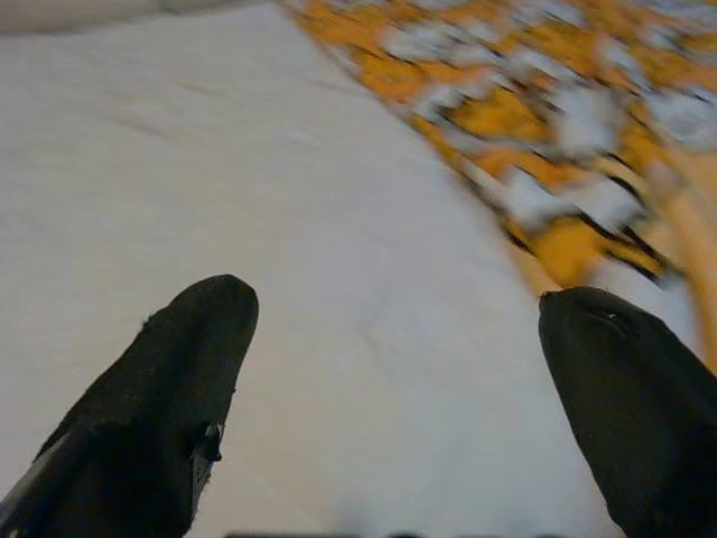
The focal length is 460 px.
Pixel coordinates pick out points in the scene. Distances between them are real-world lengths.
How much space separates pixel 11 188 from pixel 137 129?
0.15m

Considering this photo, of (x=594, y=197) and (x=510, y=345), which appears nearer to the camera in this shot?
(x=510, y=345)

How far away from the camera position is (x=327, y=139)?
523 millimetres

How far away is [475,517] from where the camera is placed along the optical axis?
0.803ft

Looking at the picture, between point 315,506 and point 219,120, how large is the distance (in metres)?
0.48

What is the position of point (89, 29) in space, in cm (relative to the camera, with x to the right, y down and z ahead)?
(-53.3, -46.6, 88.2)

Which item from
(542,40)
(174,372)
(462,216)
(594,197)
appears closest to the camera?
(174,372)

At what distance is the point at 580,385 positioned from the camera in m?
0.09

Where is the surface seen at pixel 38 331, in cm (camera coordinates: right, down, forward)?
(-23.6, 4.5, 33.0)

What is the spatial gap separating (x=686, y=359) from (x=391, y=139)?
0.48 meters

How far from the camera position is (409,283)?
355 millimetres

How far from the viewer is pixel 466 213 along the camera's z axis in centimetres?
41.8

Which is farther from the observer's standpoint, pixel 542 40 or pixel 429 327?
pixel 542 40

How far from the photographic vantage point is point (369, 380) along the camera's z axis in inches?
11.58

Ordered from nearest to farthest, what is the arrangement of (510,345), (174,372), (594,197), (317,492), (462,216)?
1. (174,372)
2. (317,492)
3. (510,345)
4. (594,197)
5. (462,216)

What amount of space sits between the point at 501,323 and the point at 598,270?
73mm

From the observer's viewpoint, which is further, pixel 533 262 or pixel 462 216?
pixel 462 216

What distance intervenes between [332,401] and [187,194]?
10.95 inches

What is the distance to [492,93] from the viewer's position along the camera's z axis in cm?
54.3

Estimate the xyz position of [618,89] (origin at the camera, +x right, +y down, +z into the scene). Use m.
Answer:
(0.281, -0.199, 0.502)

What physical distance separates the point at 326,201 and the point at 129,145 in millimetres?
271

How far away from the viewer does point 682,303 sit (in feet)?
0.95

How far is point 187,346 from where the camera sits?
70 mm
